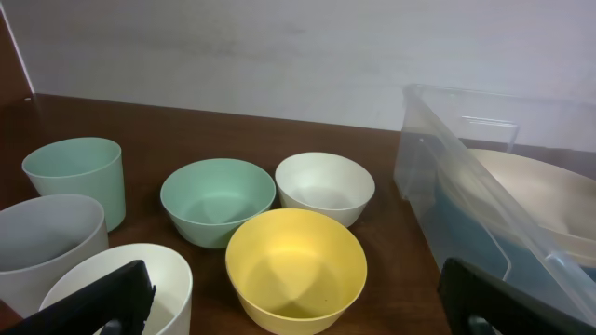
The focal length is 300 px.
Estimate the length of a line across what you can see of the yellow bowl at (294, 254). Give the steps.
Actual span ~ 11.4 cm
Opposite edges: (247, 313), (338, 222)
Span in the image = sqrt((338 - 247)**2 + (313 - 222)**2) = 129 px
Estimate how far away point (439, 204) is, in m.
0.317
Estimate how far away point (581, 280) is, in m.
0.146
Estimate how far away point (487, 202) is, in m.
0.228
